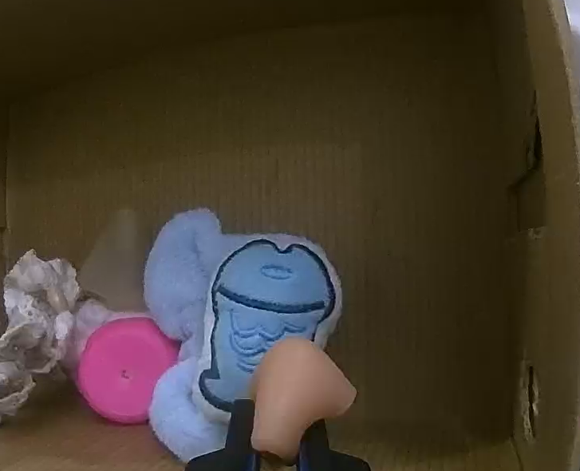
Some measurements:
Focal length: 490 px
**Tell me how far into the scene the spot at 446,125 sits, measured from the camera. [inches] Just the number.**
7.3

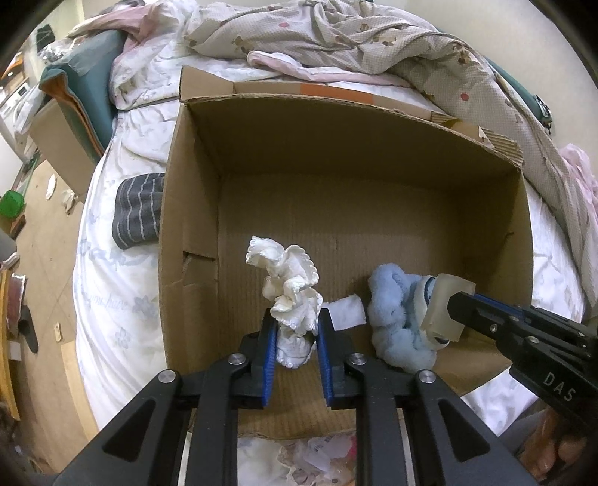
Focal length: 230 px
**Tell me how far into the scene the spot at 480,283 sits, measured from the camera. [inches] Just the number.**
7.6

